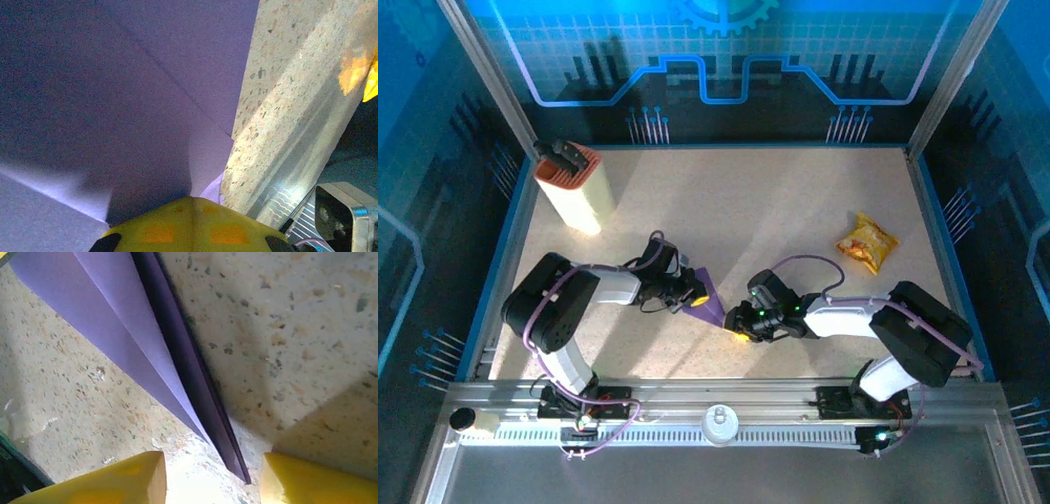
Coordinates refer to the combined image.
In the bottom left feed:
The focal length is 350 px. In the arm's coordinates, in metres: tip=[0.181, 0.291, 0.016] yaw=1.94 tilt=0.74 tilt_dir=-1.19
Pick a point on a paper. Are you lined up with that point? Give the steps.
Paper: at (94, 284)
Where the gripper would land, going straight down: (228, 456)
Gap right in the picture ≈ -0.053 m
Gap up in the picture ≈ 0.039 m
Picture right, in the arm's axes = (cos(yaw), sin(yaw)) = (cos(1.94), sin(1.94)) = (-0.361, 0.933)
Picture up, in the arm's axes = (-sin(yaw), cos(yaw)) = (-0.933, -0.361)
Move = gap right · picture right + gap up · picture up = -0.053 · (-0.361, 0.933) + 0.039 · (-0.933, -0.361) = (-0.017, -0.064) m
Goal = tip + move = (0.181, 0.291) + (-0.017, -0.064) = (0.164, 0.227) m
Distance to move = √((-0.017)² + (-0.064)²) = 0.066 m
Lined up (within 0.02 m)? 0.066 ≥ 0.02, so no
